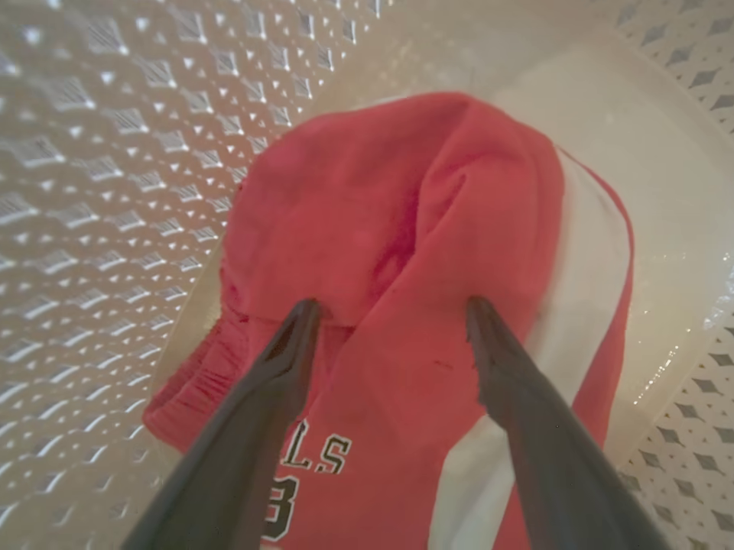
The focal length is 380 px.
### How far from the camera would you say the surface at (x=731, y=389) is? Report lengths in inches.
5.1 in

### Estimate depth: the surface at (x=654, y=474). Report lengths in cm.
14.0 cm

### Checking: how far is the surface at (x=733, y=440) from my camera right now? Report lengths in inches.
4.8 in

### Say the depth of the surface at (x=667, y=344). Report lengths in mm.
149 mm

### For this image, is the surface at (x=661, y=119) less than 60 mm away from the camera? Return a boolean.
false

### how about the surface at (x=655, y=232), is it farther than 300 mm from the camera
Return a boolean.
false

